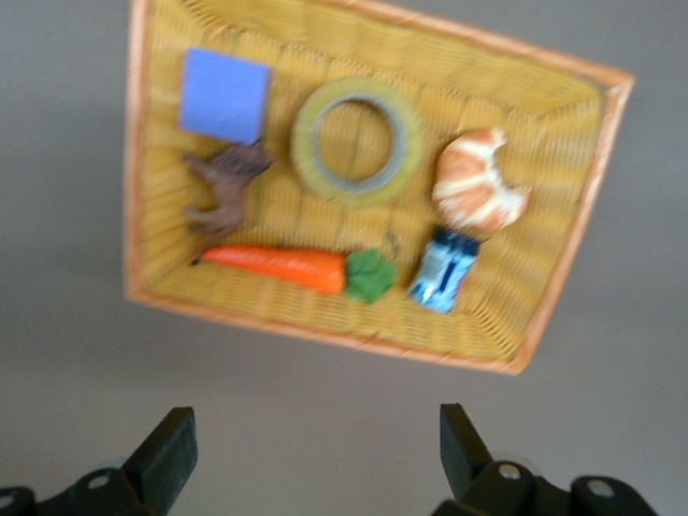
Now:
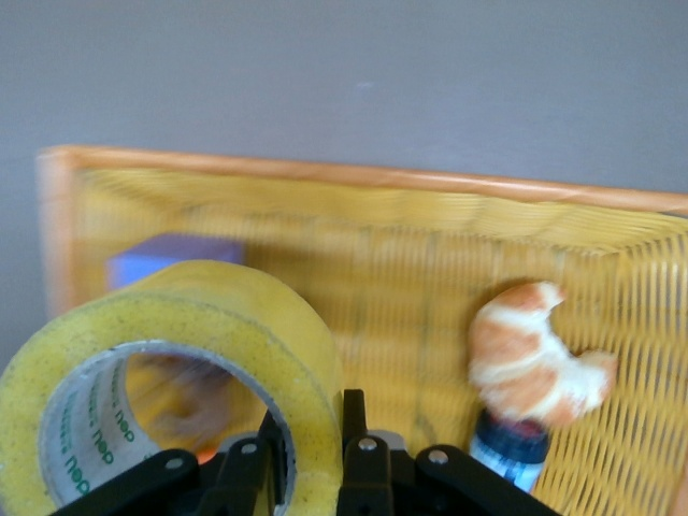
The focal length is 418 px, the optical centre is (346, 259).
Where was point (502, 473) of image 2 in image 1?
[447, 260]
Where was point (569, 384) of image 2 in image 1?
[500, 199]
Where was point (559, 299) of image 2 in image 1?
[503, 140]
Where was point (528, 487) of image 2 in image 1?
[462, 272]
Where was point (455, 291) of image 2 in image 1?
[430, 134]
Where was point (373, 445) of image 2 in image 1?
on the gripper
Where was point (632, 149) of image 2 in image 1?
[567, 42]
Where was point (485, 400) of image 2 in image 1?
[443, 208]
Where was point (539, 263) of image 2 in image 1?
[492, 118]
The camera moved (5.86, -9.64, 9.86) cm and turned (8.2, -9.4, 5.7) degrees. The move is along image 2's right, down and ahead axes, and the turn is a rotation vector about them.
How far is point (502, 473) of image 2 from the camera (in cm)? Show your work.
Same point in image 1: (447, 260)
Lens distortion: small
Without the rotation = (447, 260) rotated by (-8.2, 9.4, -5.7) degrees = (527, 308)
Disparity in y = 308 - 473 = -165 px
Pixels from centre = 308 - 259 = 49 px
Depth = (focal length * move down - pixels from centre * move ahead) / disparity = (418 * (-9.64) - 49 * 9.86) / (-165) = (-4029.52 - 483.14) / (-165) = -4512.66 / (-165) = 27.3 cm
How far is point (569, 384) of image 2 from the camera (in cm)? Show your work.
Same point in image 1: (500, 199)
Lens distortion: small
Without the rotation = (500, 199) rotated by (-8.2, 9.4, -5.7) degrees = (577, 238)
Disparity in y = 238 - 384 = -146 px
Pixels from centre = 238 - 259 = -21 px
Depth = (focal length * move down - pixels from centre * move ahead) / disparity = (418 * (-9.64) - (-21) * 9.86) / (-146) = (-4029.52 - (-207.06)) / (-146) = -3822.46 / (-146) = 26.2 cm
